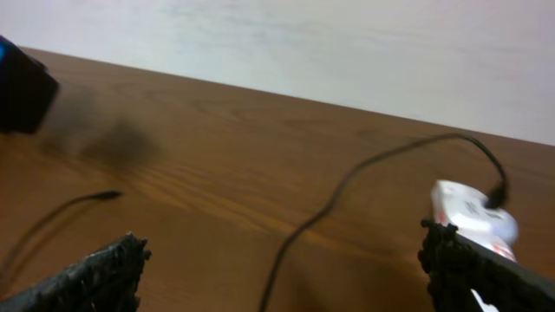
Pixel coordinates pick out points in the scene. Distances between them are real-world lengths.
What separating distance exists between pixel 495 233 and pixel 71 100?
0.720m

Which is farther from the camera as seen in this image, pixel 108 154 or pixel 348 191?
pixel 108 154

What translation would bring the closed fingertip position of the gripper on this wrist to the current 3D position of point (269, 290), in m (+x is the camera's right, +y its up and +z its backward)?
(-0.005, -0.102, -0.187)

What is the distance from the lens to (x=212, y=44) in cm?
59.4

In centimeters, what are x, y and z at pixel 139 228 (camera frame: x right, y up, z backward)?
(-16.2, -8.8, -33.3)

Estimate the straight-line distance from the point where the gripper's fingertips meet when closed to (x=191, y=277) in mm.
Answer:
232

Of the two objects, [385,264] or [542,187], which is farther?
[542,187]

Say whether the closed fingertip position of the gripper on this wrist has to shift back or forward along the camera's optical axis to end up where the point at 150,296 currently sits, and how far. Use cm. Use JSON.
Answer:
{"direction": "forward", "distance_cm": 17.8}

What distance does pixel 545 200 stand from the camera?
394mm

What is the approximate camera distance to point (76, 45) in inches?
27.57

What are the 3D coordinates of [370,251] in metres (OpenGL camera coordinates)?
(0.110, -0.111, -0.321)

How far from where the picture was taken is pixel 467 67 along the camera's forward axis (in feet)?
1.578

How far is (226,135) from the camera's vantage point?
1.597ft

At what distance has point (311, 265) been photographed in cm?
30.5

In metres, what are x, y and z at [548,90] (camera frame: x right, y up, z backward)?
(0.458, 0.107, -0.467)

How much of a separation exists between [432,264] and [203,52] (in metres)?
0.617

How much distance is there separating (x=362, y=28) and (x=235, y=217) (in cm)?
38.9

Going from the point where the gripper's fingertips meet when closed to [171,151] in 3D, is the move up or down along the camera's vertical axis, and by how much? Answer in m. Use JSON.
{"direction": "up", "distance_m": 0.040}

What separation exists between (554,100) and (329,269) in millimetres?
499

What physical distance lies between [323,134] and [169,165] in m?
0.261

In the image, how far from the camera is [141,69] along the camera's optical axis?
0.686 meters

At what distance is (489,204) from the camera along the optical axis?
0.980 feet

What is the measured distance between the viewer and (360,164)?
0.442 m

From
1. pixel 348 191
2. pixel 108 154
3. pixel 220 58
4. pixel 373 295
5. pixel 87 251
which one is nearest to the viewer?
pixel 373 295

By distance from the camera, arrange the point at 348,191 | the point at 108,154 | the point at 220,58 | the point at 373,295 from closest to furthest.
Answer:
the point at 373,295
the point at 348,191
the point at 108,154
the point at 220,58

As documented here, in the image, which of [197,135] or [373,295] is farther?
[197,135]

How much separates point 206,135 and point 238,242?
22.2 centimetres
